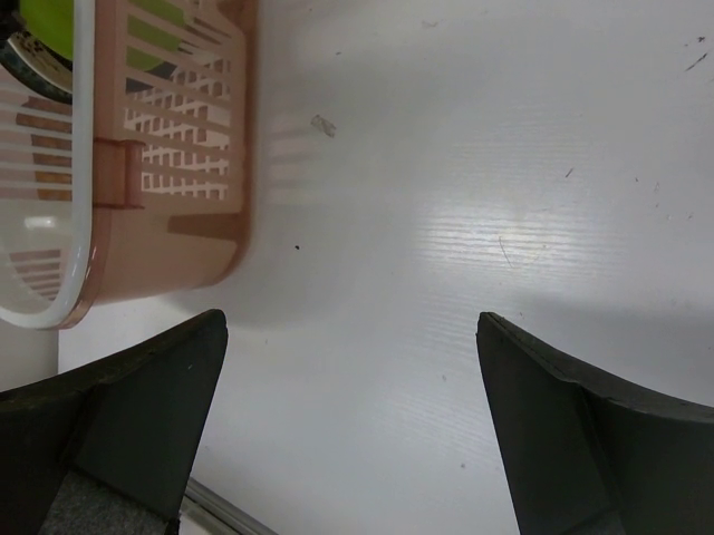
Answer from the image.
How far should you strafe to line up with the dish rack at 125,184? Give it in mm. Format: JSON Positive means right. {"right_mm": -155}
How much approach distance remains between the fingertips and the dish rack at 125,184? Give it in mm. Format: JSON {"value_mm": 144}
